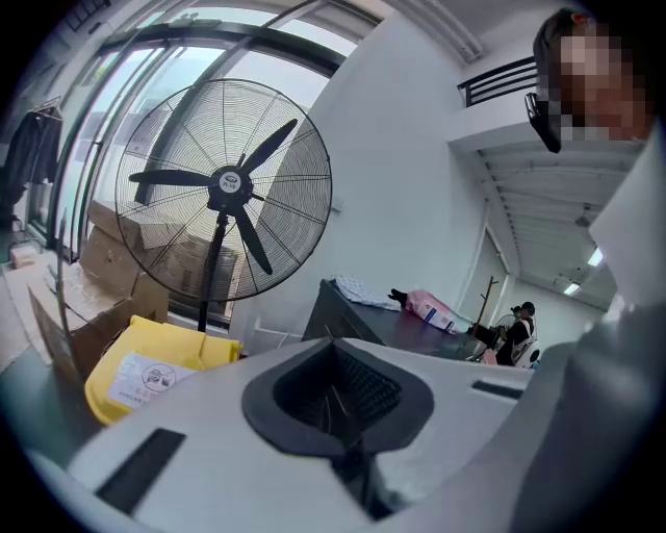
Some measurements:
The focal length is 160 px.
At what distance from the camera does point <433, 258> appear?
[A] 4.926 m [B] 0.673 m [C] 1.307 m [D] 2.537 m
Answer:
[C] 1.307 m
Quick one: depth of point <242, 292>?
[A] 0.846 m [B] 0.529 m
Answer:
[B] 0.529 m
Estimate how far from the lens point <399, 285> is.
[A] 2.329 m [B] 1.196 m
Answer:
[B] 1.196 m
What's the range from the camera to point <193, 302>?
[A] 0.999 m [B] 0.710 m
Answer:
[A] 0.999 m
